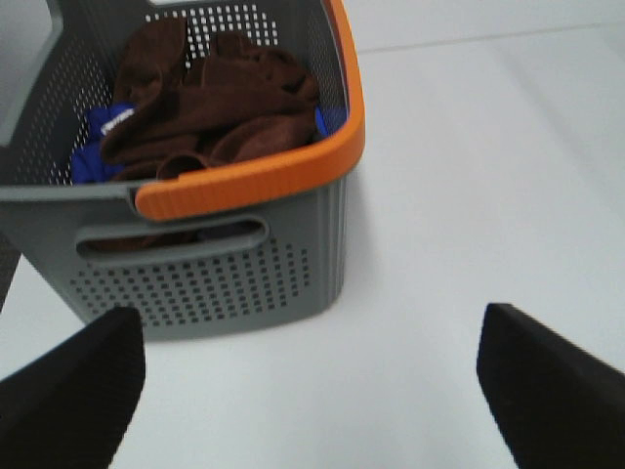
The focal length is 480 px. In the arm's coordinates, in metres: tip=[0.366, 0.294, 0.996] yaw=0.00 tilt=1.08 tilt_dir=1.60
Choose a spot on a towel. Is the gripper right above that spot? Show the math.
Towel: at (215, 112)
Spot straight below the gripper: below the image
Error right in the image ≈ -0.091 m
Error up in the image ≈ 0.300 m
Image right, in the arm's axes = (cos(yaw), sin(yaw)) = (cos(0.00), sin(0.00)) = (1.000, 0.000)
Image up, in the arm's axes = (-sin(yaw), cos(yaw)) = (0.000, 1.000)
Move = error right × image right + error up × image up = -0.091 × (1.000, 0.000) + 0.300 × (0.000, 1.000) = (-0.091, 0.300) m
Target = tip + move = (0.366, 0.294) + (-0.091, 0.300) = (0.275, 0.594) m
Length of the move = √((-0.091)² + 0.300²) = 0.313 m
Lined up (within 0.02 m)? 0.313 ≥ 0.02, so no
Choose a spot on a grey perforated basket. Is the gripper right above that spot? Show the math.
Grey perforated basket: at (195, 283)
Spot straight below the gripper: below the image
Error right in the image ≈ -0.091 m
Error up in the image ≈ 0.138 m
Image right, in the arm's axes = (cos(yaw), sin(yaw)) = (cos(0.00), sin(0.00)) = (1.000, 0.000)
Image up, in the arm's axes = (-sin(yaw), cos(yaw)) = (0.000, 1.000)
Move = error right × image right + error up × image up = -0.091 × (1.000, 0.000) + 0.138 × (0.000, 1.000) = (-0.091, 0.138) m
Target = tip + move = (0.366, 0.294) + (-0.091, 0.138) = (0.275, 0.432) m
Length of the move = √((-0.091)² + 0.138²) = 0.165 m
Lined up (within 0.02 m)? 0.165 ≥ 0.02, so no
